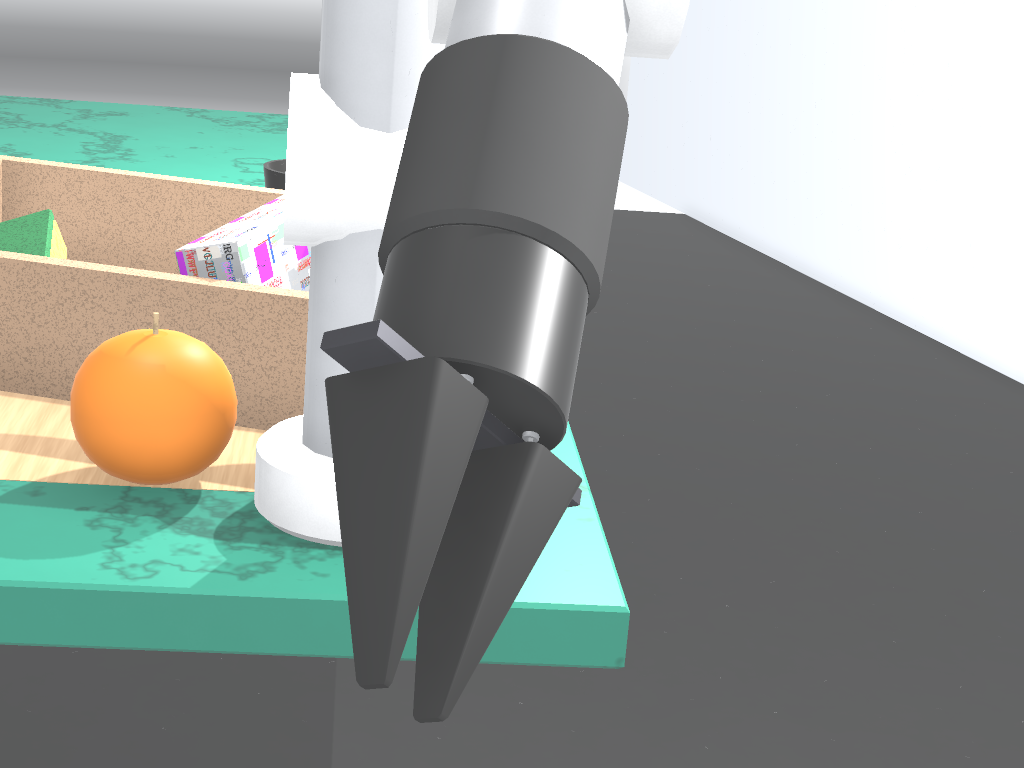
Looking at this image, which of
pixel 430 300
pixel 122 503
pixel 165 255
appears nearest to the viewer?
pixel 430 300

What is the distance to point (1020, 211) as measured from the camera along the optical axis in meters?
3.99

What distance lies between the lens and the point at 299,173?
762 millimetres

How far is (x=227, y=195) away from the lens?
1.19 metres

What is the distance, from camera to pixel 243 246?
3.155 feet

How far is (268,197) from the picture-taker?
1179 mm

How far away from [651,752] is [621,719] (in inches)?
3.49

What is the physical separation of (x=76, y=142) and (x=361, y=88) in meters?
1.01

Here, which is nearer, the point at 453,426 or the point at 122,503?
the point at 453,426

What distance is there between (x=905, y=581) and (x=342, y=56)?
2243mm

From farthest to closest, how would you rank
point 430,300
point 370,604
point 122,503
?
1. point 122,503
2. point 430,300
3. point 370,604

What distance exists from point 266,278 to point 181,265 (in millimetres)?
48

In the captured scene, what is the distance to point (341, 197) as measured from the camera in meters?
0.77

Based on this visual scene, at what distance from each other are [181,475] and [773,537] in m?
2.22

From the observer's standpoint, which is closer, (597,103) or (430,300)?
(430,300)

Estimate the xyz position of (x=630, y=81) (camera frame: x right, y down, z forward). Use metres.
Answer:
(0.390, -0.994, 5.891)

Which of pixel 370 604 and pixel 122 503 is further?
pixel 122 503

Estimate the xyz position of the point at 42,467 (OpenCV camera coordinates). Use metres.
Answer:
(-0.229, 0.041, 0.873)

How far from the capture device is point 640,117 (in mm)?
5828

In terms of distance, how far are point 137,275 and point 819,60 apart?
4041 mm

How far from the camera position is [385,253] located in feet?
1.77

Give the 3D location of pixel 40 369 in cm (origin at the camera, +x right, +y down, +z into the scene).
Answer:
(-25.6, -0.8, 97.1)

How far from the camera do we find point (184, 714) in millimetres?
2240
